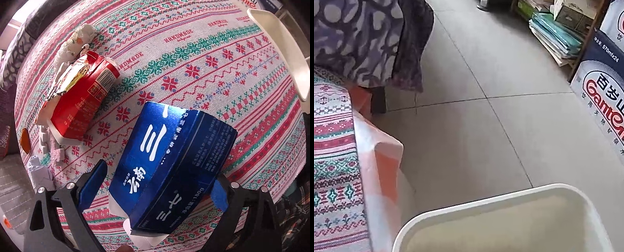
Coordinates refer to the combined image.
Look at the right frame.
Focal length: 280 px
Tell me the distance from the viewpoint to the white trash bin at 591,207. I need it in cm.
27.8 centimeters
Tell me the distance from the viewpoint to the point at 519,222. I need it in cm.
31.1 centimeters
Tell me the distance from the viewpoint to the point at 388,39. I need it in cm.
47.4 centimeters
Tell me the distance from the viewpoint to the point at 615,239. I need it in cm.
54.6 centimeters
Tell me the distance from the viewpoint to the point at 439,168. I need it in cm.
59.5 centimeters
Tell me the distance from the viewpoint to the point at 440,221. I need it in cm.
24.7 centimeters
